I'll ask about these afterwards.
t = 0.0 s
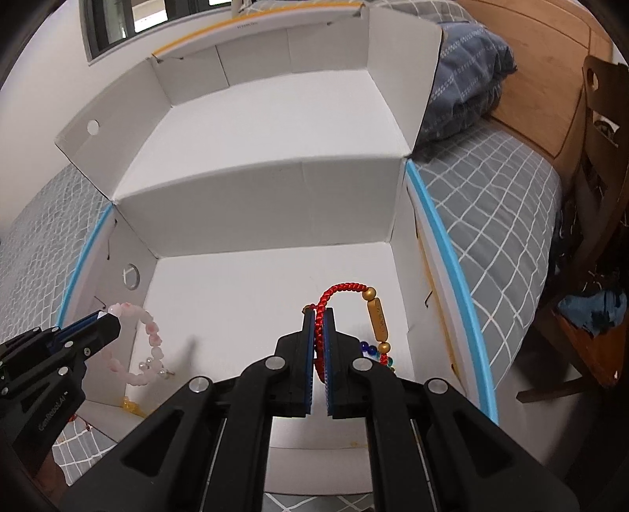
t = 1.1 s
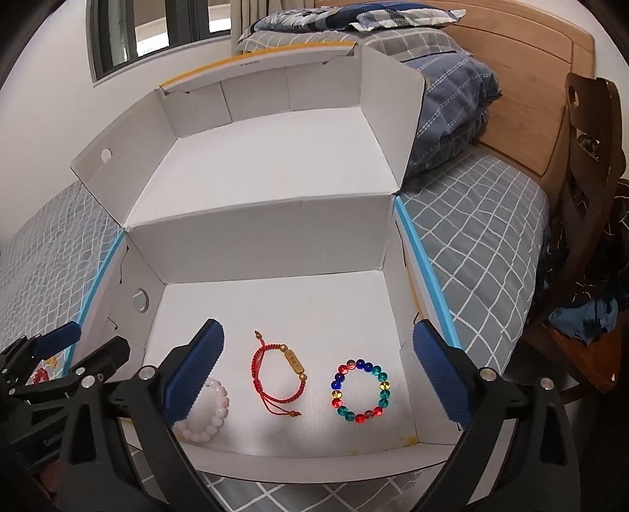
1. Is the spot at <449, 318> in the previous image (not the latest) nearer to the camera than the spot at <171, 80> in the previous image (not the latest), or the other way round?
It looks like the spot at <449, 318> in the previous image (not the latest) is nearer.
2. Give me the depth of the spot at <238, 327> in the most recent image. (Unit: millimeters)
268 millimetres.
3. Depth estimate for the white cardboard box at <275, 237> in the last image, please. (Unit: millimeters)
I'd estimate 261 millimetres.
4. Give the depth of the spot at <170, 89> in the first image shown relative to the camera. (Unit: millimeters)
The camera is 274 millimetres from the spot at <170, 89> in the first image shown.
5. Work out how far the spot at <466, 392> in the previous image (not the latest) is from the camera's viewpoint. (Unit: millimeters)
Roughly 105 millimetres from the viewpoint.
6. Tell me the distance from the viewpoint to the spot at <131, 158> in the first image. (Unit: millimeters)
Roughly 232 millimetres.
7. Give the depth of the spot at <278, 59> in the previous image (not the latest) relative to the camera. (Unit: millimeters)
It's 270 millimetres away.
